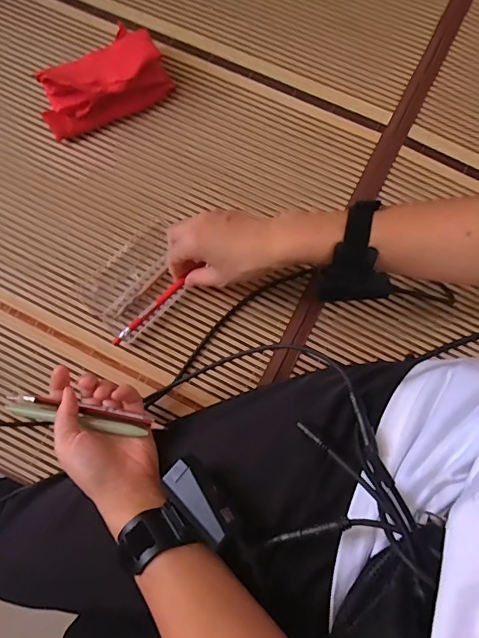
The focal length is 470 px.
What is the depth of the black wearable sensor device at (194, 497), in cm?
35.8
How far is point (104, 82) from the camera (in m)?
0.537
